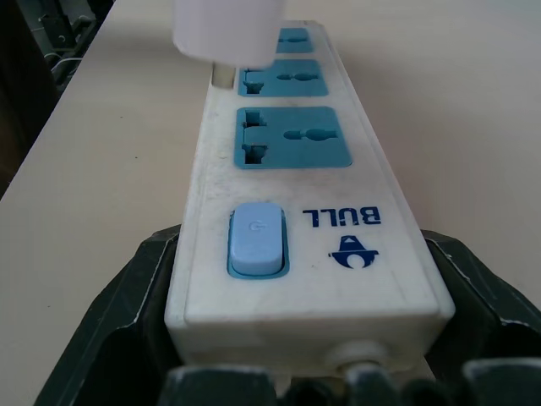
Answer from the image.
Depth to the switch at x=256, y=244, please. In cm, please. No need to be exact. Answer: about 7 cm
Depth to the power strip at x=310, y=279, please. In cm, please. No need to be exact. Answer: about 6 cm
